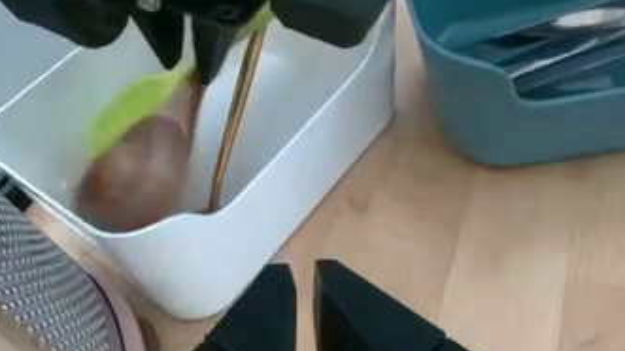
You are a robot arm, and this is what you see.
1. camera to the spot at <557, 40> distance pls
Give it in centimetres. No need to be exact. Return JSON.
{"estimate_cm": 33}
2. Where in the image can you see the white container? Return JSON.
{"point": [278, 208]}
